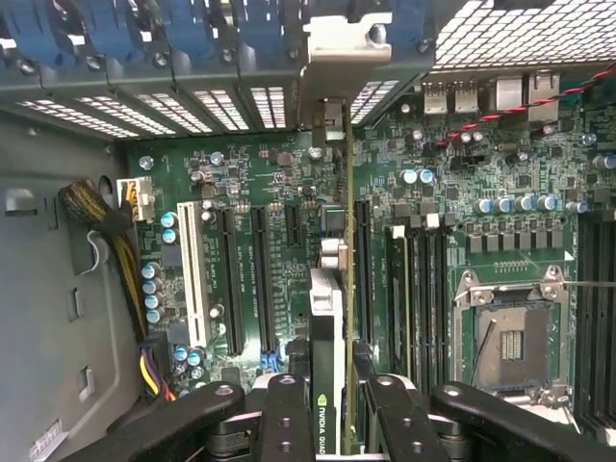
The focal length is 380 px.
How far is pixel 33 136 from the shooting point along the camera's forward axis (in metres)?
0.151

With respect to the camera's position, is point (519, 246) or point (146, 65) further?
point (519, 246)

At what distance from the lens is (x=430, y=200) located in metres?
0.234

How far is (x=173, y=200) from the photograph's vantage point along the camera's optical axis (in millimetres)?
228

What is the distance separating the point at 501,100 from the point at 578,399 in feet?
0.664

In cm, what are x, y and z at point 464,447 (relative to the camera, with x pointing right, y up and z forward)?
(3.9, -5.3, 9.4)

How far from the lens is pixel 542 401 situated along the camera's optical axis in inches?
9.65

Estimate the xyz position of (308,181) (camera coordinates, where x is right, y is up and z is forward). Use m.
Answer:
(0.001, 0.033, 0.230)

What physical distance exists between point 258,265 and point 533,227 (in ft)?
0.573

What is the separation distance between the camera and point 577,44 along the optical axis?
16.5 cm

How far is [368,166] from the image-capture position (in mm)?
230

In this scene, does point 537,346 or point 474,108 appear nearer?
point 474,108

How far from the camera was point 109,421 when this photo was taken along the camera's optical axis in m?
0.192

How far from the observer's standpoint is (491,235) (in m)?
0.234

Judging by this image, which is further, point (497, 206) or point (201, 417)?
point (497, 206)

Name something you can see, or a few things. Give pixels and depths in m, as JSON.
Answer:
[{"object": "gpu", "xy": [327, 308], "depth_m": 0.130}, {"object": "bare CPU socket", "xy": [510, 337], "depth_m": 0.244}]

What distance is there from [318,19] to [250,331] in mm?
182

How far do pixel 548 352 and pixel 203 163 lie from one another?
25.1cm
